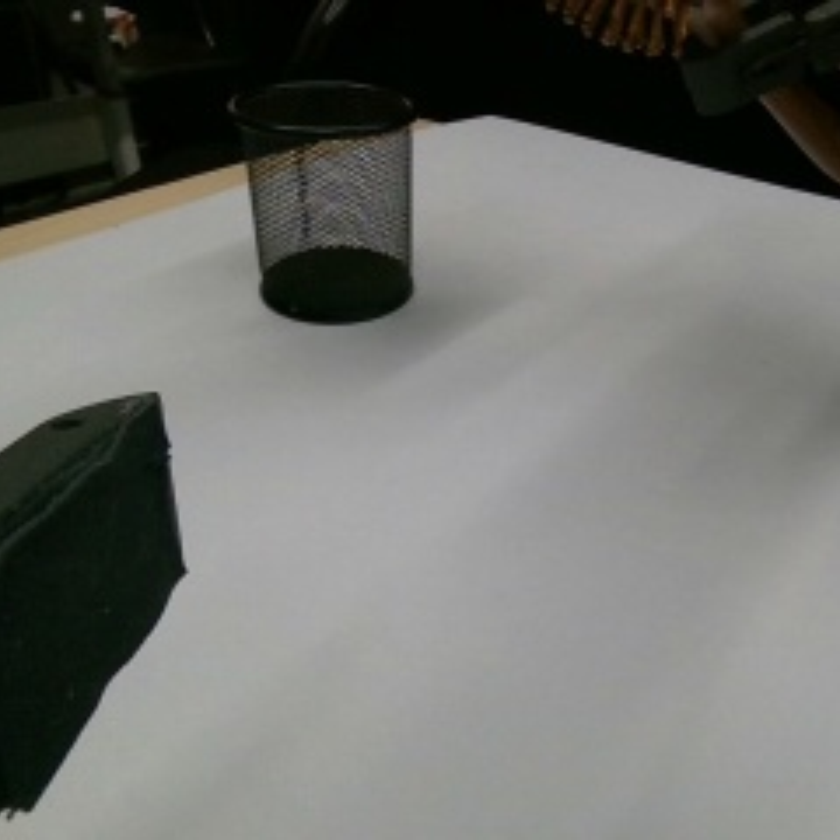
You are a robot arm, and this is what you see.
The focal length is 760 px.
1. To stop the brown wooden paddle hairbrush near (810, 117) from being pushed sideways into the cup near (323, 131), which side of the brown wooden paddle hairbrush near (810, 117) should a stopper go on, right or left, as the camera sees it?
left
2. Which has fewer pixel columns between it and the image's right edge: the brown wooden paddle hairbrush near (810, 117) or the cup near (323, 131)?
the brown wooden paddle hairbrush
